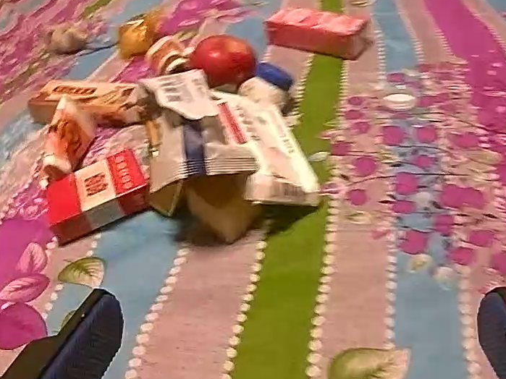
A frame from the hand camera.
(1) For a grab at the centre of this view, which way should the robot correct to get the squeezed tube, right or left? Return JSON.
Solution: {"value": "left"}
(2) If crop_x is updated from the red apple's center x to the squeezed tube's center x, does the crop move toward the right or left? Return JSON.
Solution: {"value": "left"}
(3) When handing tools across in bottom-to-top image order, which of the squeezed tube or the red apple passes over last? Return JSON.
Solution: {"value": "the red apple"}
